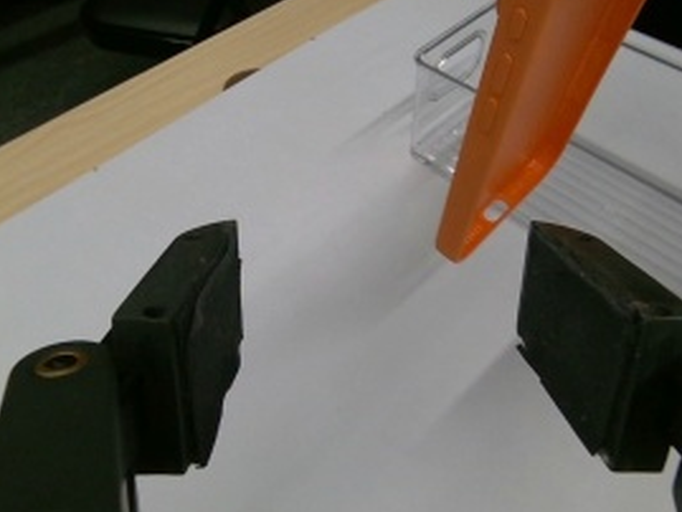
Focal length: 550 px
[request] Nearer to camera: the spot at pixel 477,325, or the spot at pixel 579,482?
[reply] spot at pixel 579,482
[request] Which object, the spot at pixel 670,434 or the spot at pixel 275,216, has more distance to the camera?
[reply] spot at pixel 275,216
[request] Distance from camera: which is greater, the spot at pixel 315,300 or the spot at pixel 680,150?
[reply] spot at pixel 680,150
